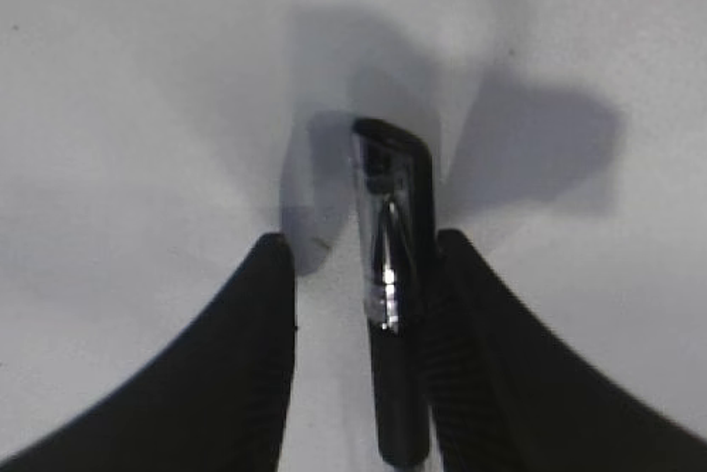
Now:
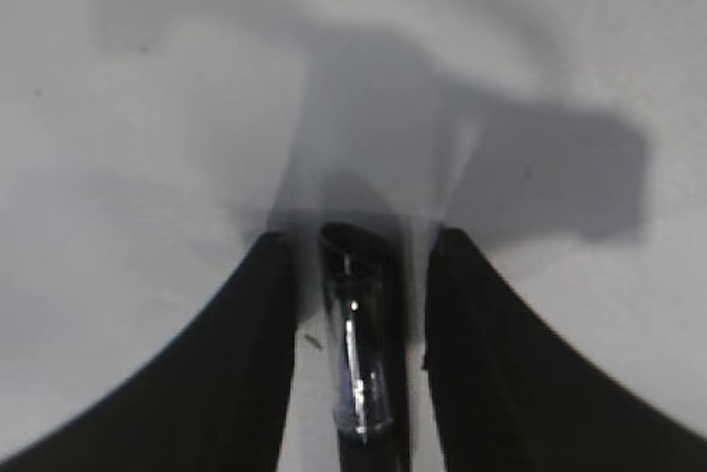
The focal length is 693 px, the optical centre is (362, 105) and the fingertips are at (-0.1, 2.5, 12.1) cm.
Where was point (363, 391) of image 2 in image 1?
[394, 282]
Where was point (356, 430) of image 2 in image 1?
[386, 319]
